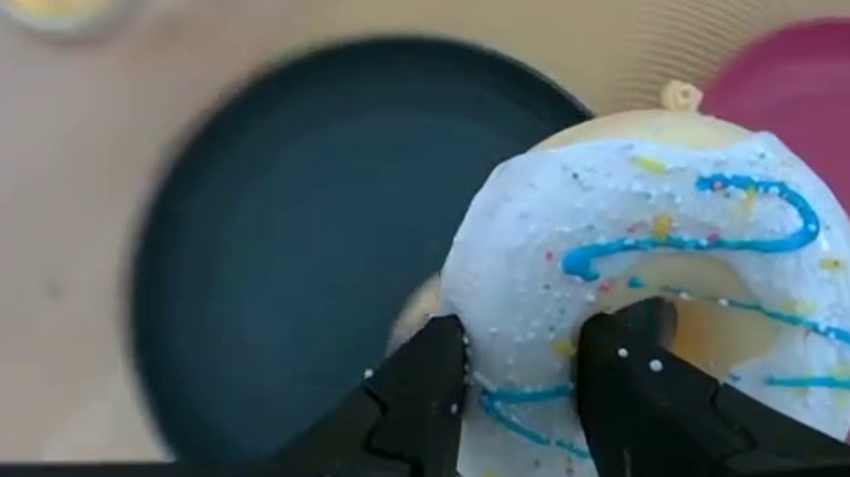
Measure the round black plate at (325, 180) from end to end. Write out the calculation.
Actual size: about 17.3 cm
Opposite edges: (151, 407), (459, 45)
Size in the image = sqrt((459 - 151)^2 + (407 - 45)^2) = 475 px
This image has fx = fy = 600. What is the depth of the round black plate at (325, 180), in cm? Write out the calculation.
Distance from the camera = focal length * actual size / size in the image = 600 * 17.3 / 475 = 21.9 cm
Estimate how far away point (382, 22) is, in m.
0.268
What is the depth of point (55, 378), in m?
0.217
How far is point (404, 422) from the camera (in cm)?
6.5
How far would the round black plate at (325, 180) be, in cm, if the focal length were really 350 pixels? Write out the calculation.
Distance from the camera = focal length * actual size / size in the image = 350 * 17.3 / 475 = 12.7 cm
